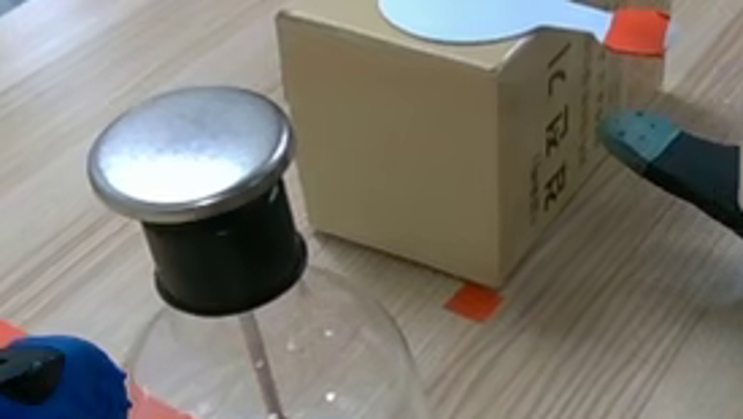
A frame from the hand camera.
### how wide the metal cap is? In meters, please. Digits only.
0.040

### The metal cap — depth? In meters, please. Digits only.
0.246

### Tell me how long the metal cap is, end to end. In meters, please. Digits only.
0.057

